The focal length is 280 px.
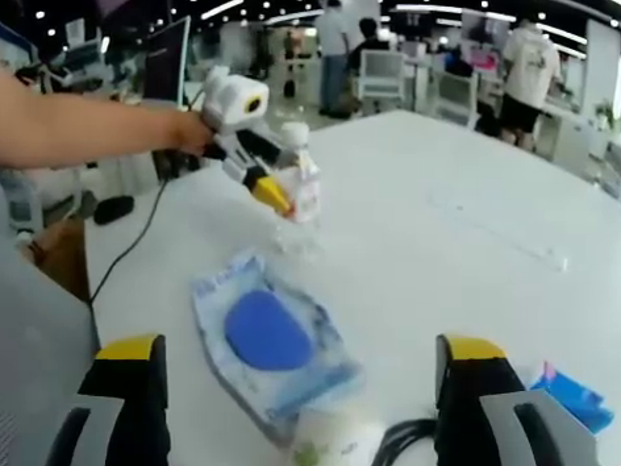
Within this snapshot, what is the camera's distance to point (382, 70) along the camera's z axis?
2408mm

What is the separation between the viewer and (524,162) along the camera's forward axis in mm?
670

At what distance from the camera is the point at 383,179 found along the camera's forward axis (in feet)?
1.844

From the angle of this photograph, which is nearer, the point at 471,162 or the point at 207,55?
the point at 471,162

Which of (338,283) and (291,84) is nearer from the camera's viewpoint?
(338,283)

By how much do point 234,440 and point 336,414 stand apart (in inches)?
4.27

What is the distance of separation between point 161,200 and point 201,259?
9.25 inches

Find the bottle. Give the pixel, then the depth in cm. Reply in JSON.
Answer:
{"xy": [299, 182], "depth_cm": 31.6}

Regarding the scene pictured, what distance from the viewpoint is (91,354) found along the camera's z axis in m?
0.241

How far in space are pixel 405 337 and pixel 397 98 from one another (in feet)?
9.451

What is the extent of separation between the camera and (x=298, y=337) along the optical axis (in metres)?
0.274

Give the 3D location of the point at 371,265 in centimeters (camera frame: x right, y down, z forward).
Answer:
(8.3, 4.4, 37.0)

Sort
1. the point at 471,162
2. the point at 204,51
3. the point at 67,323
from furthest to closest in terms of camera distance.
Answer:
the point at 204,51
the point at 471,162
the point at 67,323

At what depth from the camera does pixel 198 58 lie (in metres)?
4.328

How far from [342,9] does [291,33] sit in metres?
1.821

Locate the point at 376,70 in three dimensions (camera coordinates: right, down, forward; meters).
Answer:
(0.691, -1.626, 2.423)

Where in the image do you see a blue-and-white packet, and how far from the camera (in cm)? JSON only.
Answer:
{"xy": [270, 338], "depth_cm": 27.2}

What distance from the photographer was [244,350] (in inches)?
10.19

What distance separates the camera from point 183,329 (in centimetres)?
28.8
